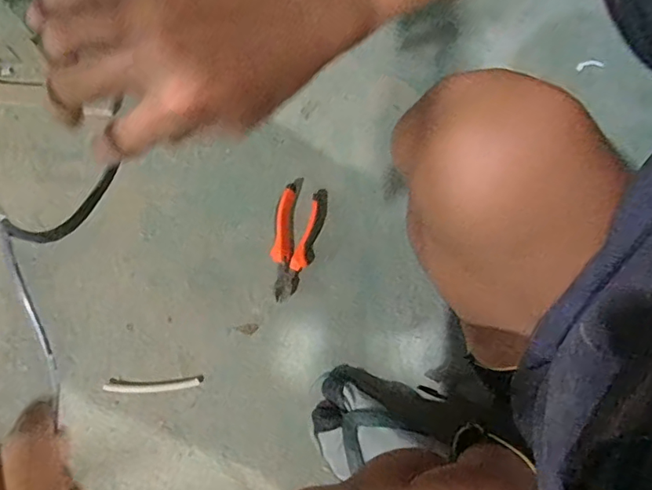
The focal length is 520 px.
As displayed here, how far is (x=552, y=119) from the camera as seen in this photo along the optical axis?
0.901 ft

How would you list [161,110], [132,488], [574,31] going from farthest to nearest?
[574,31] → [132,488] → [161,110]

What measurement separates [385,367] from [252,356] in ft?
0.57

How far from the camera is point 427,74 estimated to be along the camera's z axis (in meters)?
0.71

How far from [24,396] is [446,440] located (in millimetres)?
533

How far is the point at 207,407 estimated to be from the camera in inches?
26.05

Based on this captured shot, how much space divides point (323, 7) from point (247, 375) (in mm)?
521

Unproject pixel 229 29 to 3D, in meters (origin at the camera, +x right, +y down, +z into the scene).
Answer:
(-0.044, -0.097, 0.229)

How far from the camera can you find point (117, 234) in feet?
2.31

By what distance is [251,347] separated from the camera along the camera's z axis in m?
0.68

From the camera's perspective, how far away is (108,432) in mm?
646

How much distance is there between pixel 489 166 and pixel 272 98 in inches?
4.65

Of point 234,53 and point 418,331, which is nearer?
point 234,53

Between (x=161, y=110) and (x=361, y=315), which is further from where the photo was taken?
(x=361, y=315)

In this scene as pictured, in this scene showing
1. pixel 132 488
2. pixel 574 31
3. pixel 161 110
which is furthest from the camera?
pixel 574 31

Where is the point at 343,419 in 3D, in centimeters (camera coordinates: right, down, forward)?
(2.0, 20.9, 62.6)

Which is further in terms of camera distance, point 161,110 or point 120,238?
point 120,238

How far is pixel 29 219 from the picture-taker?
69.0 centimetres

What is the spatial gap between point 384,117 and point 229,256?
299 mm

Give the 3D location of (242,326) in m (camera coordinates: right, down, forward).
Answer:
(-0.112, 0.108, 0.683)

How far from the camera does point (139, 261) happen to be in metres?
0.70

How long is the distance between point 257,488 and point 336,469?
0.343ft

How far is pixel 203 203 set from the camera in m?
0.72
